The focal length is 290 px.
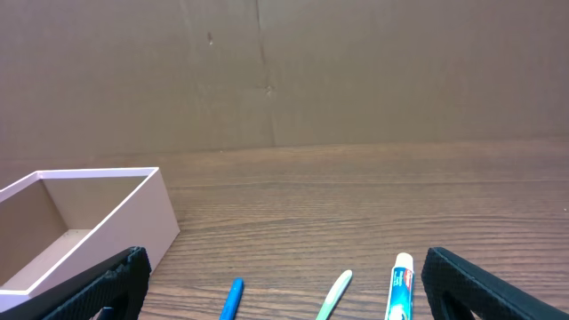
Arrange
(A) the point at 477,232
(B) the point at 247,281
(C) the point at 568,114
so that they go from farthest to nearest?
(C) the point at 568,114 → (A) the point at 477,232 → (B) the point at 247,281

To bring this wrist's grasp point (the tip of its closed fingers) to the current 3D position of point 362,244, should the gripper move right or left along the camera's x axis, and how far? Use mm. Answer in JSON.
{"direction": "right", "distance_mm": 99}

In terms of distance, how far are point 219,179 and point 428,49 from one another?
0.452 m

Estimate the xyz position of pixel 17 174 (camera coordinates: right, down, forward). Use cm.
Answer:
(-60.1, 3.6, 64.9)

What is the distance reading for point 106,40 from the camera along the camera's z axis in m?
0.574

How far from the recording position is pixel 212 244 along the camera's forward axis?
381 mm

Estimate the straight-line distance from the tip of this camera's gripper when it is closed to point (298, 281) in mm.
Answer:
240

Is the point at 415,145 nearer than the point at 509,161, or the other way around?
the point at 509,161

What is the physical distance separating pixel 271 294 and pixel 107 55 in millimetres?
574

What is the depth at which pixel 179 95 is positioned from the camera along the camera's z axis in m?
0.611

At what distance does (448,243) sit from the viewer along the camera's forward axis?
0.340 metres

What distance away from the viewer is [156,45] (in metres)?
0.569

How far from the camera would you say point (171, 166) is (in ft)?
1.997

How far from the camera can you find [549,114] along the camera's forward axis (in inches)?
21.54

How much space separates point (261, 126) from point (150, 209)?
1.084ft

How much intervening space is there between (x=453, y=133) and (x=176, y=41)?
1.920ft

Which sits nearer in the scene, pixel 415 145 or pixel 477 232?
pixel 477 232

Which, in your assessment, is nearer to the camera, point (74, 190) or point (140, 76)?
point (74, 190)

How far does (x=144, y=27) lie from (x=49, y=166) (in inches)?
16.18

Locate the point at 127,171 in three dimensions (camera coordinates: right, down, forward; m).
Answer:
(-0.201, 0.016, 0.373)

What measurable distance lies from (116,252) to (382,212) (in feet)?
1.079

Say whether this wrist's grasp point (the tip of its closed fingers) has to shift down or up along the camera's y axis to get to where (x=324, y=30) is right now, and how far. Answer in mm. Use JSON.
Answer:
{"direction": "up", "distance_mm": 269}

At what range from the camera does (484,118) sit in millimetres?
564

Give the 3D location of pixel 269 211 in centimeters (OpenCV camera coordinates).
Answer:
(-1.8, 7.9, 43.4)

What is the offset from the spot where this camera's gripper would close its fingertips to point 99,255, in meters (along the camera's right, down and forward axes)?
(-0.167, 0.054, 0.166)

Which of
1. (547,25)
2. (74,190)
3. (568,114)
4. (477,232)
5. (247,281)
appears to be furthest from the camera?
(568,114)

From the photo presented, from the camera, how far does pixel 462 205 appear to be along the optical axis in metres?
0.399
